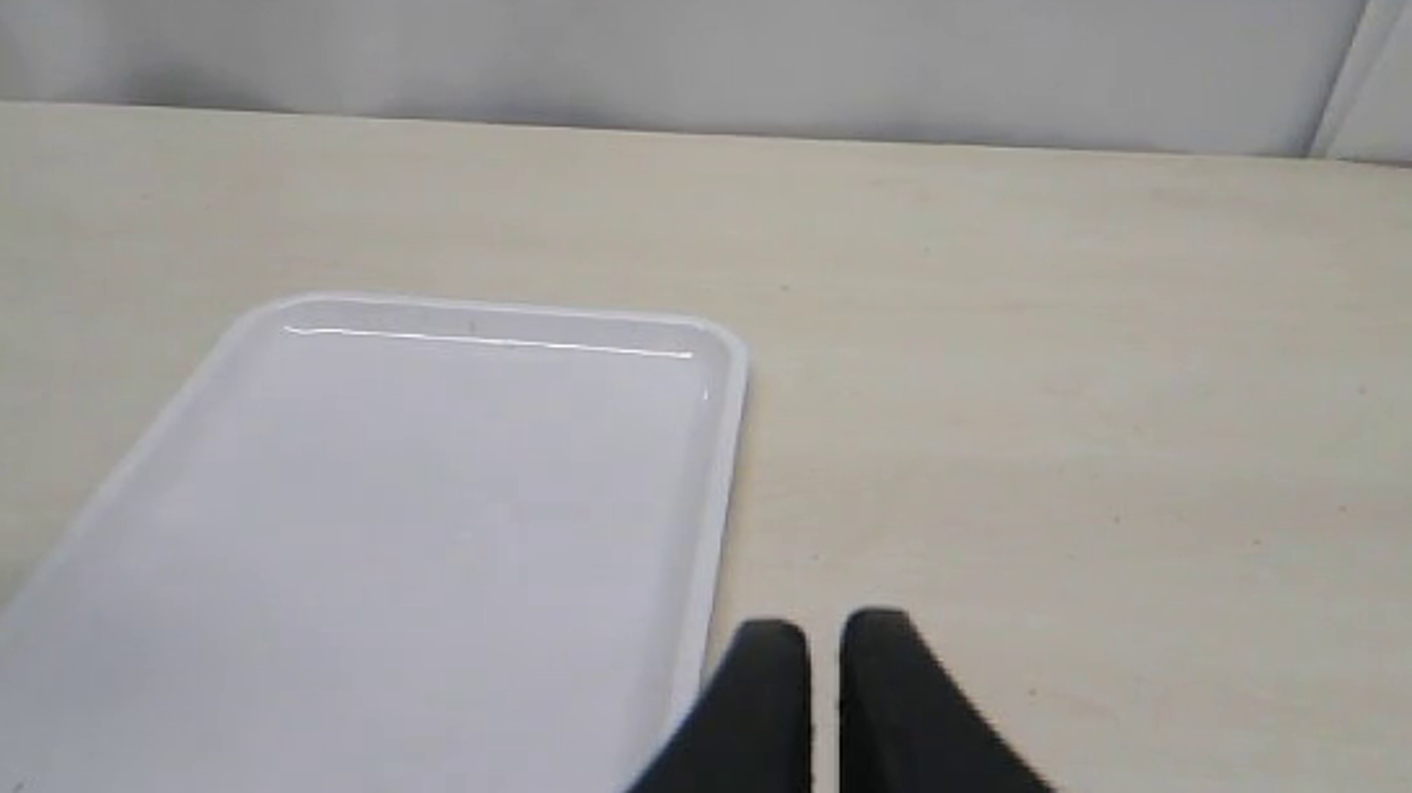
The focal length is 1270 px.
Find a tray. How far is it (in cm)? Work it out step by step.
Position in the image: (358, 641)
Endpoints: (34, 575), (708, 623)
Apparent size = √((708 - 34)² + (623 - 575)²) = 676 px
Real size ≈ 21.1 cm
Distance from the camera = focal length · real size / apparent size = 1270 · 21.1 / 676 = 39.6 cm
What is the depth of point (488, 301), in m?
0.555
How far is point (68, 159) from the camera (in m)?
0.640
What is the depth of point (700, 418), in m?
0.499
